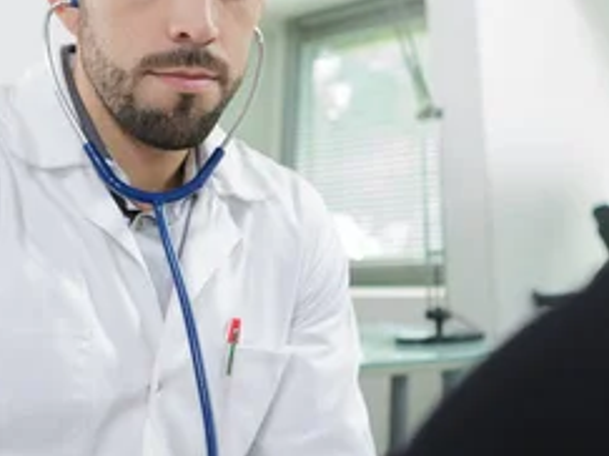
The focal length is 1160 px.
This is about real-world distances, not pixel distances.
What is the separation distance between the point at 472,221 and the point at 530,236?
6.5 inches

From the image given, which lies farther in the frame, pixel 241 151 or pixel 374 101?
pixel 374 101

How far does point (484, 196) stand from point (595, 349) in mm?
2560

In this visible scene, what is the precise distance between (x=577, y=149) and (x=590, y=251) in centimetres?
27

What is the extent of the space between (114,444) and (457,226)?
1923 millimetres

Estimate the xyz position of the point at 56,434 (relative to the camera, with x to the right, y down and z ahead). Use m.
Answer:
(-0.24, 0.20, 1.12)

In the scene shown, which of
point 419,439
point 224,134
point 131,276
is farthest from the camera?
point 224,134

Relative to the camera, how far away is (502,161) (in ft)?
9.61

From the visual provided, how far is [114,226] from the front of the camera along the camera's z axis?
1200 millimetres

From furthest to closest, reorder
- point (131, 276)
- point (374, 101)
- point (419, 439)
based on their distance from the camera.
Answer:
point (374, 101), point (131, 276), point (419, 439)

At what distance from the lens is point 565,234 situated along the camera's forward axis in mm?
3078

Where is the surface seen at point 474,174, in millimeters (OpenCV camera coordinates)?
(416, -133, 2925)

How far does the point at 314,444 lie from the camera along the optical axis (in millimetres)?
1277

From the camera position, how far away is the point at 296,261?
4.44 ft

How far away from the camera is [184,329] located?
3.93 ft

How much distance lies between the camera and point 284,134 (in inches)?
166

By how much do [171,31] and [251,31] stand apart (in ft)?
0.42

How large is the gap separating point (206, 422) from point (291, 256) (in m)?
0.29

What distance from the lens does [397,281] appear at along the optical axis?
3.78 meters

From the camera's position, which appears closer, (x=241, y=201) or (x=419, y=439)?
(x=419, y=439)

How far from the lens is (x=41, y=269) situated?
1.14m

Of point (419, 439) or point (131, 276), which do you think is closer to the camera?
point (419, 439)

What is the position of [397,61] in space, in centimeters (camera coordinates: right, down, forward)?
(29, -54, 380)
